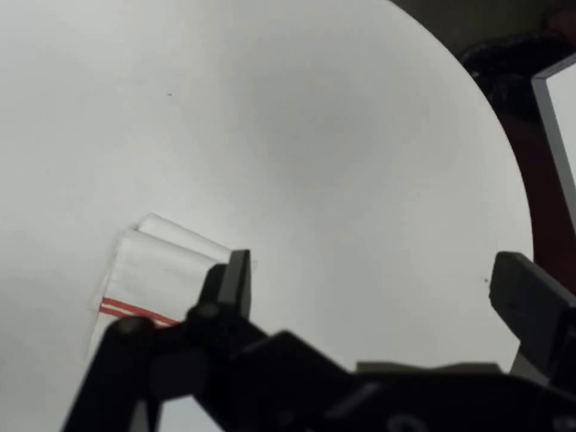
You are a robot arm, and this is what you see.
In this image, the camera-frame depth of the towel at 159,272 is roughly 20.0 in.
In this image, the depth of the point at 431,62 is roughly 20.1 in.
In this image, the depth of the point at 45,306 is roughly 21.4 in.
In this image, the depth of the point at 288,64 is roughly 19.3 in.
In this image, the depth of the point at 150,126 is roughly 19.4 in.
